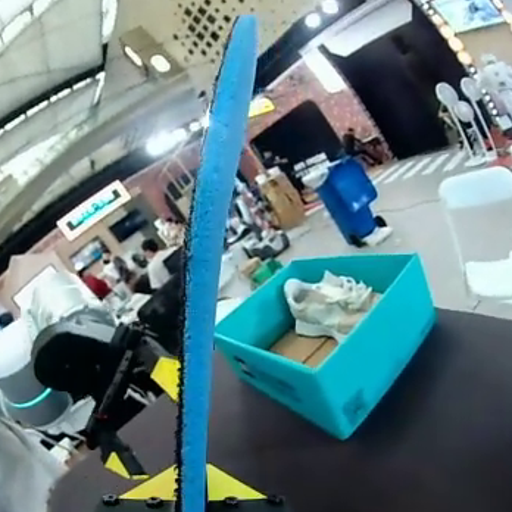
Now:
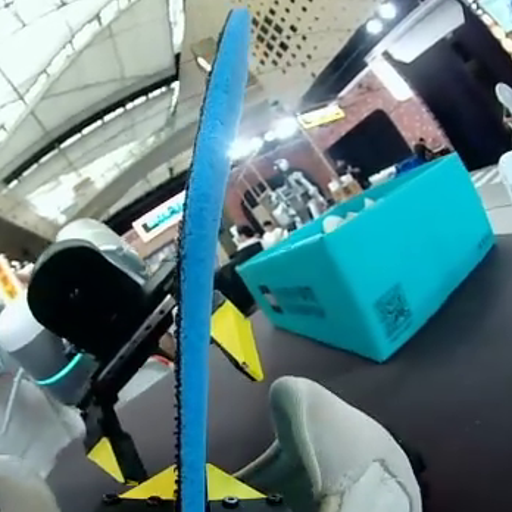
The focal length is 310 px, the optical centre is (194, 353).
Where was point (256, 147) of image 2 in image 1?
[181, 139]
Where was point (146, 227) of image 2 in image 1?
[70, 225]
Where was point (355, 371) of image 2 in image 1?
[322, 446]
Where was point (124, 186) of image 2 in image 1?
[46, 182]
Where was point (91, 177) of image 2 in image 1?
[13, 174]
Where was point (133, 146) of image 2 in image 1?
[55, 140]
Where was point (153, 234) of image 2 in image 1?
[78, 232]
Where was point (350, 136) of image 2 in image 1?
[278, 126]
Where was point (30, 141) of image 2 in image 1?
out of view
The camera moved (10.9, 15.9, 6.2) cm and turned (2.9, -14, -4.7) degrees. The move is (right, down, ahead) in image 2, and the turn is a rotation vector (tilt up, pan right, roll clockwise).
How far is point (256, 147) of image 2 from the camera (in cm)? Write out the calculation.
In image 1: (181, 139)
Lens distortion: too large to triangulate
Estimated depth ~ 544.5 cm
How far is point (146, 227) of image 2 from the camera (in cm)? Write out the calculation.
In image 1: (70, 225)
Lens distortion: too large to triangulate
Estimated depth ~ 675.9 cm
